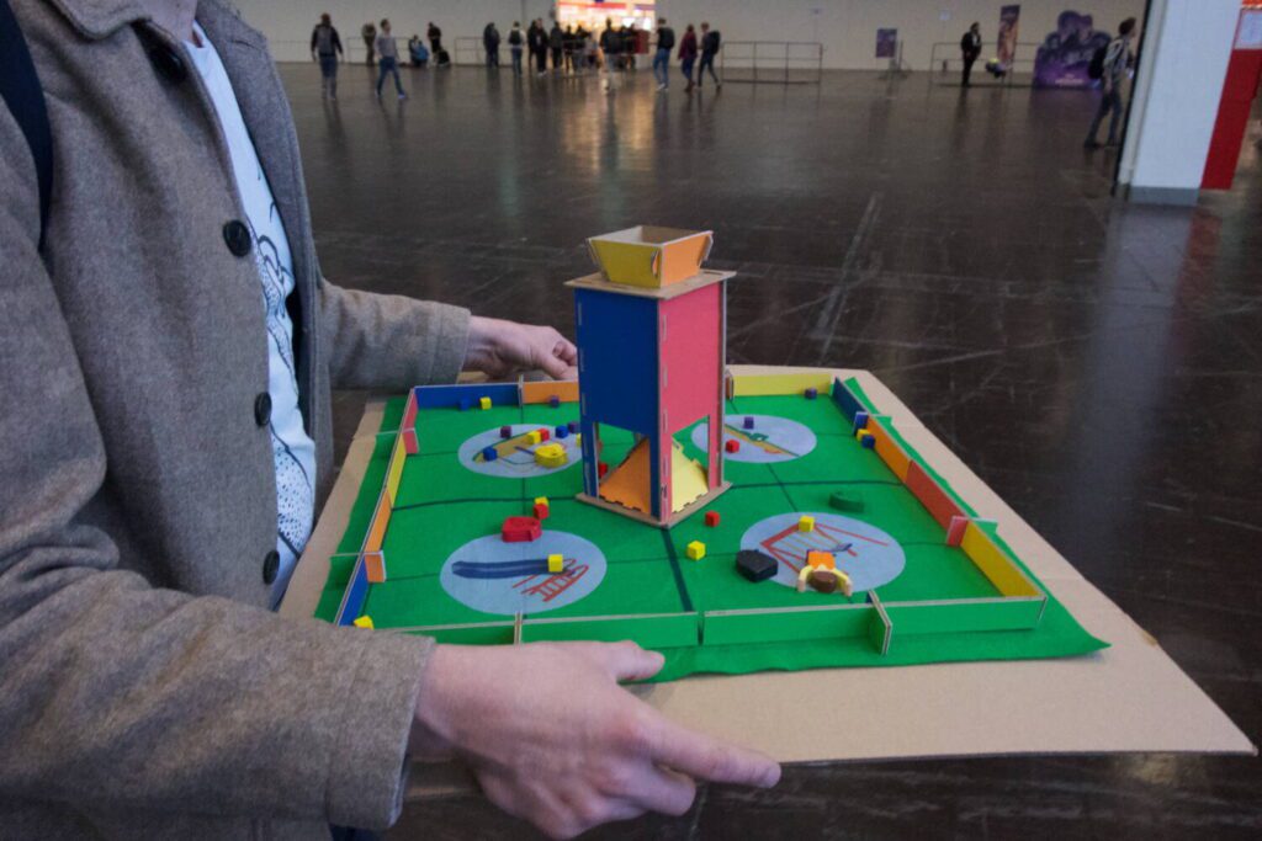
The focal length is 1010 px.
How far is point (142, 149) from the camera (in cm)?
53.3
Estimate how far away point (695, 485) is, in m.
0.824
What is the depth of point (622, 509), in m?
0.815
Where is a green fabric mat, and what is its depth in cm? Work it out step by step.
Pixel: (663, 558)
Edge pixels: (354, 507), (1104, 645)
Size in pixels = √((1104 − 354)² + (645 − 507)²) = 763 px
Real size ≈ 58.1 cm
Depth = focal length × real size ÷ size in pixels = 1010 × 58.1 ÷ 763 = 76.9 cm
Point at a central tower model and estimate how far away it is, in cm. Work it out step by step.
Pixel: (652, 370)
Edge pixels: (647, 225), (655, 523)
Size in pixels = √((655 − 647)² + (523 − 225)²) = 298 px
Real size ≈ 23.4 cm
Depth = focal length × real size ÷ size in pixels = 1010 × 23.4 ÷ 298 = 79.3 cm
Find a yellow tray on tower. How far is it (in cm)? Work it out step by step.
Pixel: (650, 255)
Edge pixels: (592, 257), (708, 253)
Size in pixels = √((708 − 592)² + (257 − 253)²) = 116 px
Real size ≈ 8.9 cm
Depth = focal length × real size ÷ size in pixels = 1010 × 8.9 ÷ 116 = 77.5 cm
